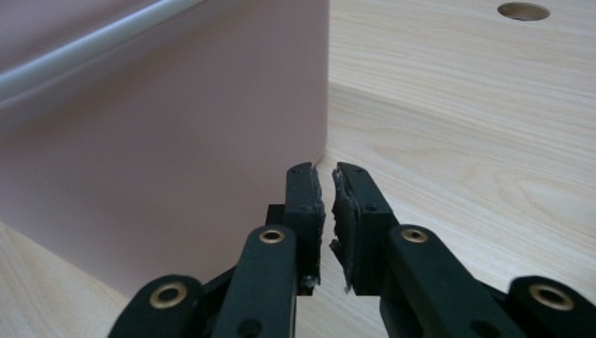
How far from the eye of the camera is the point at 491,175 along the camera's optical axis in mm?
190

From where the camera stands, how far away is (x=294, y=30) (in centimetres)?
12.3

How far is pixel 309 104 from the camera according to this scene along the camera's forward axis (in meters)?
0.172

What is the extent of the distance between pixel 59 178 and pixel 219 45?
5.3 centimetres

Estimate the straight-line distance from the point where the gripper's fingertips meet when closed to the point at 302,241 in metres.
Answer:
0.035

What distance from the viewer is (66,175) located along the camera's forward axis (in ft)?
0.221

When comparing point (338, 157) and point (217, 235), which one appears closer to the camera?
point (217, 235)

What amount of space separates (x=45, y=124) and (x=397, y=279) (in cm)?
8.3

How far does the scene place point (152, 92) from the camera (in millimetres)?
76

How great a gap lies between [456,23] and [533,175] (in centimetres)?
21.1

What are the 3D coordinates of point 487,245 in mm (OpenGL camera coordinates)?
(101, -40, -161)

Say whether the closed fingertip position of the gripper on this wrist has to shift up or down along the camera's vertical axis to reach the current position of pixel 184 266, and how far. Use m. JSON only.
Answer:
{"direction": "down", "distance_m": 0.031}

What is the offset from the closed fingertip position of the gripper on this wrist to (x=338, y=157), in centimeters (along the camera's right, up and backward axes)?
(1.9, 1.7, -9.8)

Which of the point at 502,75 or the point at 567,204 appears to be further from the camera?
the point at 502,75

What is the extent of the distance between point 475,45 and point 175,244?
12.53 inches

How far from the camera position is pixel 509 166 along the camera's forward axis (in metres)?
0.193

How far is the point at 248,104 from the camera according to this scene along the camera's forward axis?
0.112 metres

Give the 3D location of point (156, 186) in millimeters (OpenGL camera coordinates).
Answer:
(-40, -5, -87)

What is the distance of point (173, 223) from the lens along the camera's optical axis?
0.320 ft

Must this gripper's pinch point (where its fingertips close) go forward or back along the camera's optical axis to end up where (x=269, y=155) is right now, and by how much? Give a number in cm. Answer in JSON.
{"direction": "forward", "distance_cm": 4.1}

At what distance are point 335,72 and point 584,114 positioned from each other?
0.189 m

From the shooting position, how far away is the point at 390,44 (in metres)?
0.304

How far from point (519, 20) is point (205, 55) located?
375 millimetres

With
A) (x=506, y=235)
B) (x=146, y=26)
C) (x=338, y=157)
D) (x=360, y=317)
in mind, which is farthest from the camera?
(x=338, y=157)

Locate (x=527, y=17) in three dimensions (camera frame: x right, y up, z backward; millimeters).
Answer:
(250, 164, -327)

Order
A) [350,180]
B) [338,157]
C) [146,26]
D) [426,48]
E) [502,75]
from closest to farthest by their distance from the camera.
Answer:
[146,26]
[350,180]
[338,157]
[502,75]
[426,48]

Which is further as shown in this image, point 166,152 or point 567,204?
point 567,204
